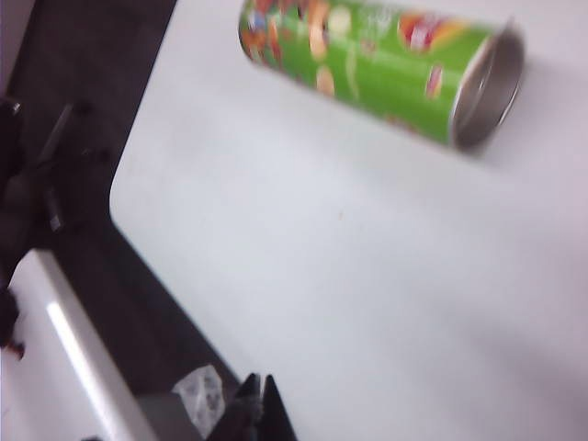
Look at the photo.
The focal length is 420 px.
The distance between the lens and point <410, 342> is 0.288 m.
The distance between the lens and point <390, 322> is 0.299 m.
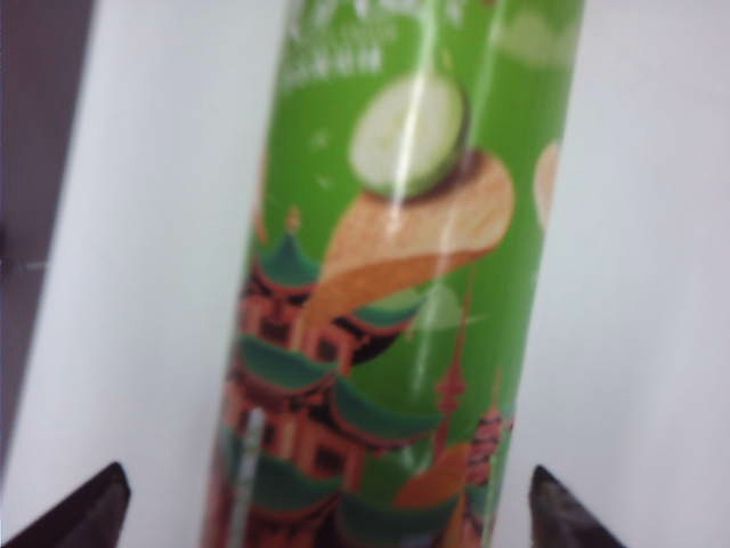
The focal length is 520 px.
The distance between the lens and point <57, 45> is 0.170 m.
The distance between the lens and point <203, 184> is 0.165 m.
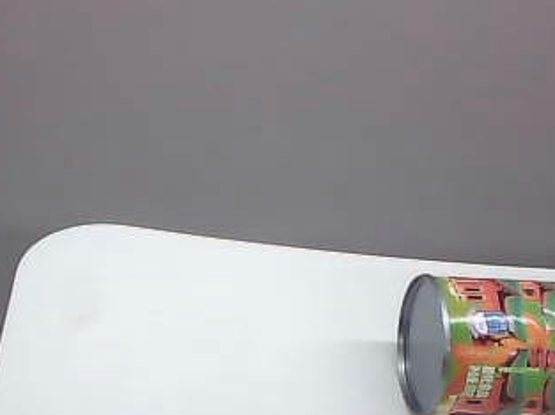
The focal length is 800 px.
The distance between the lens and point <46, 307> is 0.406 m.
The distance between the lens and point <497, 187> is 0.882 m.
